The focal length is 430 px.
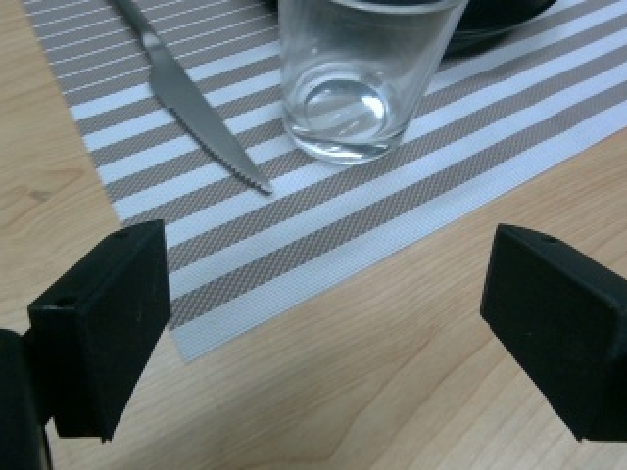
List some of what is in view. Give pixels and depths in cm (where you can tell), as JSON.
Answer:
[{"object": "knife", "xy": [187, 93], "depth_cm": 22.1}, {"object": "glass", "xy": [369, 75]}, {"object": "black plate", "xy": [500, 20], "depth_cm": 24.3}]

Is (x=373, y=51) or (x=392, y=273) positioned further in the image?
(x=392, y=273)

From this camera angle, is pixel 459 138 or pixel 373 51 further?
pixel 459 138

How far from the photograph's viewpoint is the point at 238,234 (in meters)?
0.186

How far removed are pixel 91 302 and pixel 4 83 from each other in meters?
0.222

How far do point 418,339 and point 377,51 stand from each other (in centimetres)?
11.0

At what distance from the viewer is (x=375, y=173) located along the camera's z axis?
8.25 inches

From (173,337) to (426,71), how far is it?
143mm

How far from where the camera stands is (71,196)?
18.7cm

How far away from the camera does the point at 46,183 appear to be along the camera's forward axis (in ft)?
0.622

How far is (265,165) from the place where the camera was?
0.206 metres

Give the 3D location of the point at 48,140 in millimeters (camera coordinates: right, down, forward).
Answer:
(-132, -47, 202)

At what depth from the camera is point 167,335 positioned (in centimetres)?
16.1

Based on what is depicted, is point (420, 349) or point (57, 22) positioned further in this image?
point (57, 22)

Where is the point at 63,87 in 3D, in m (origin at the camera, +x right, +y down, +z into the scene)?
(-0.135, -0.080, 0.220)

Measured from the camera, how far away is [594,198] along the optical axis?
214mm

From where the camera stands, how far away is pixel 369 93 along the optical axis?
16.9cm

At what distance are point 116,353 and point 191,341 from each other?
9.1 centimetres
